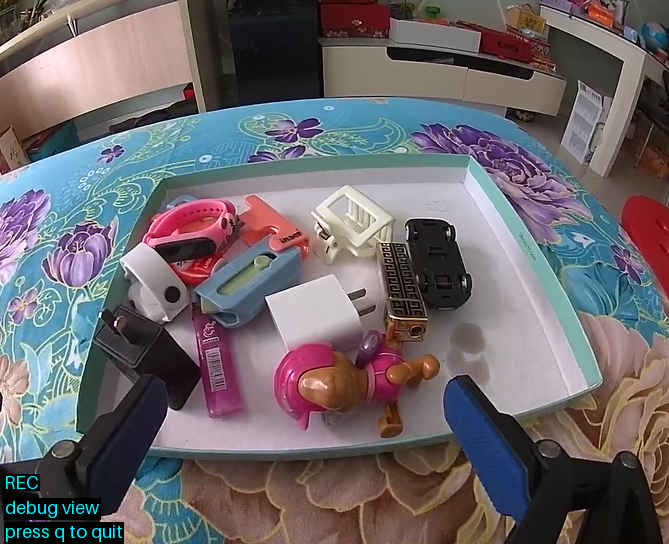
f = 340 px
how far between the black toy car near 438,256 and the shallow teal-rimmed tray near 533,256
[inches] 3.1 inches
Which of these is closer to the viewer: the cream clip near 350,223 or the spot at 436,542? the spot at 436,542
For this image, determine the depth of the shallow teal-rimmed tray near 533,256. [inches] 8.4 inches
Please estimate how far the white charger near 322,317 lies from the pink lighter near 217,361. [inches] 2.5 inches
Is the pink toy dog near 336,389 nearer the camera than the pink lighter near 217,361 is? yes
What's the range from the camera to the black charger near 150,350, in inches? 5.3 inches
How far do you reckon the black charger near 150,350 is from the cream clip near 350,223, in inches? 5.9 inches
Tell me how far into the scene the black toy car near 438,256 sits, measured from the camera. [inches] 8.1 inches
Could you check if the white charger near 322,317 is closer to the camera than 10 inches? yes
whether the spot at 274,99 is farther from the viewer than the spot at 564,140 no
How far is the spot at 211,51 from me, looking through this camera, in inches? 39.9 inches
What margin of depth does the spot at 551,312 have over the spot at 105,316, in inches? 2.1 inches
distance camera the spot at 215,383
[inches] 6.4 inches
